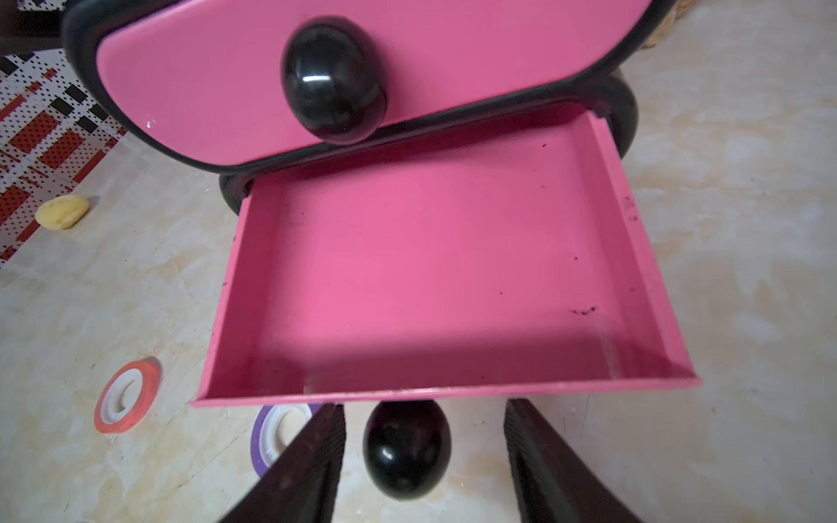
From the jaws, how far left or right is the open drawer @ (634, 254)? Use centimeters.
Approximately 7.0 cm to the right.
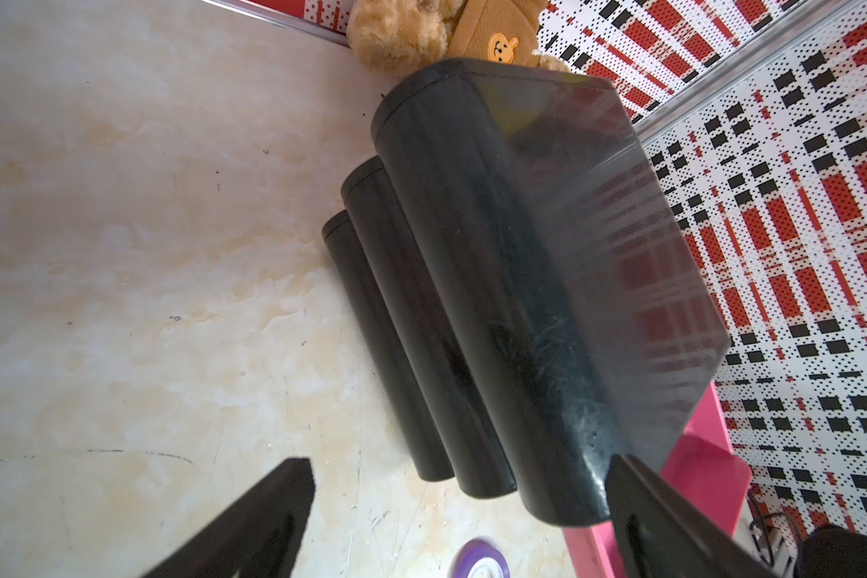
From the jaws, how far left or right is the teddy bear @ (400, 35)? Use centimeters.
Approximately 4.6 cm to the left.
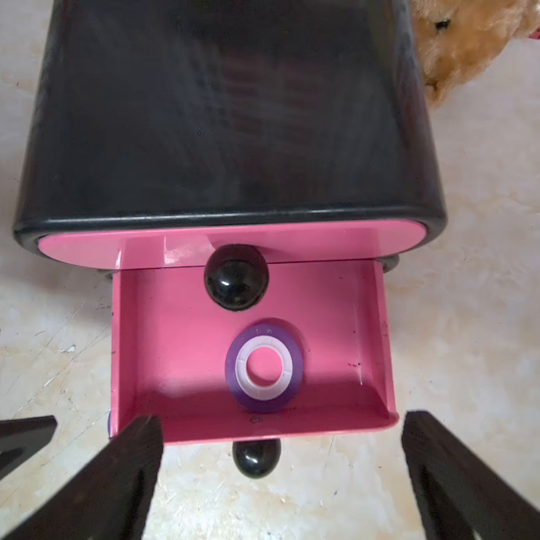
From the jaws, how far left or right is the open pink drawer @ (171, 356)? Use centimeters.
Approximately 7.8 cm to the left.
